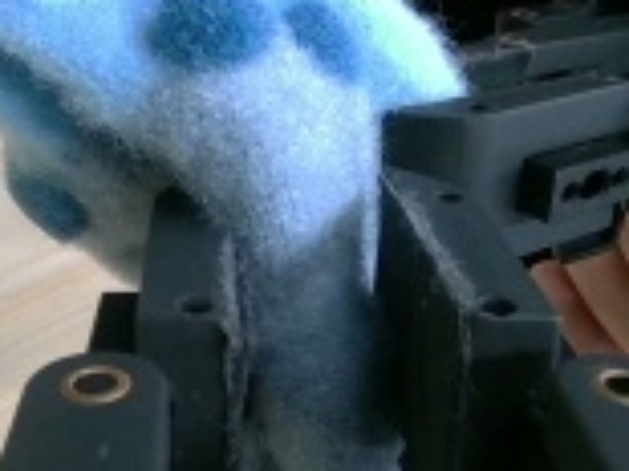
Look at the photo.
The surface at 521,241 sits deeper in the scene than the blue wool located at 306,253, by 4.5 centimetres.
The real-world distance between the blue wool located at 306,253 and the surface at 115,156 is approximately 2.3 centimetres.
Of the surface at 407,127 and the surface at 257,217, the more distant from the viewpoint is the surface at 407,127.
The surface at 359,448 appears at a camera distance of 8.8 centimetres.
